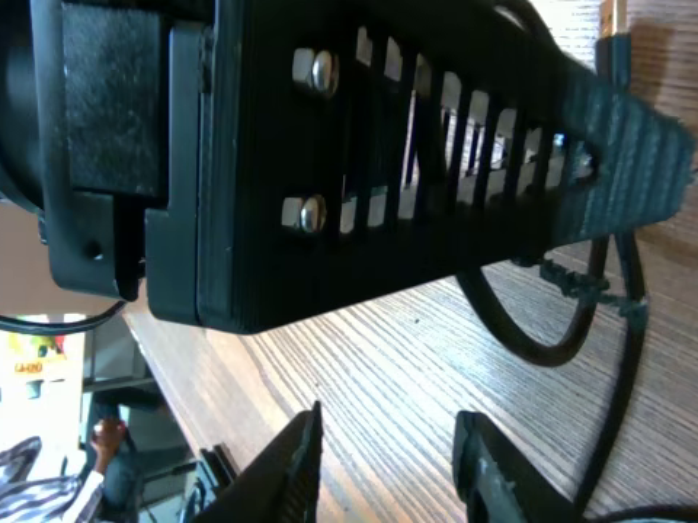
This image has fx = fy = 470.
Give the along-axis distance from the fingertip plane to the connector at 612,22. (in m) No need to be exact. Leave out the unit. 0.12
How far left or right of the fingertips is the connector at 612,22? (in m) No need to be exact. right: 0.08
